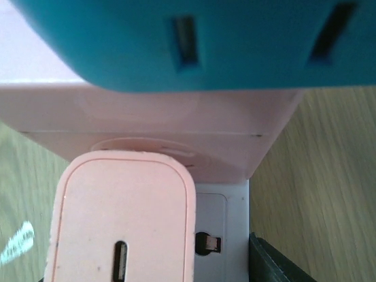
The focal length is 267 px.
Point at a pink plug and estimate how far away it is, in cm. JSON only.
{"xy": [121, 244], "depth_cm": 5.1}
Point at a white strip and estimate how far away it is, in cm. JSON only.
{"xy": [223, 264], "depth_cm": 8.5}
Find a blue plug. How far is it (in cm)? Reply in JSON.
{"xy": [200, 39], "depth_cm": 3.2}
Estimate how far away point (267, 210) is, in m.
0.12
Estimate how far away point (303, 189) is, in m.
0.12
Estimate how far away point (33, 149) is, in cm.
13.8
